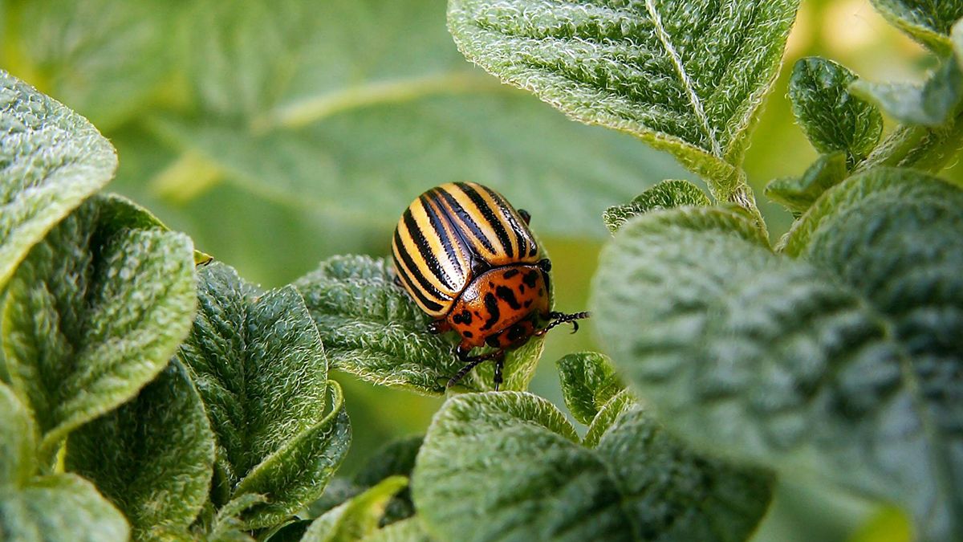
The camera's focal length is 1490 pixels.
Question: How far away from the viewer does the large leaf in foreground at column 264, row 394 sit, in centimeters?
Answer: about 6.7 centimeters

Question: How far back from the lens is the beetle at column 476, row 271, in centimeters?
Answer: about 9.4 centimeters

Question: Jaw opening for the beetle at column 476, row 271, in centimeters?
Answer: about 0.8 centimeters

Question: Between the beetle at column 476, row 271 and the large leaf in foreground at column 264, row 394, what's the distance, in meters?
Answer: about 0.029 meters

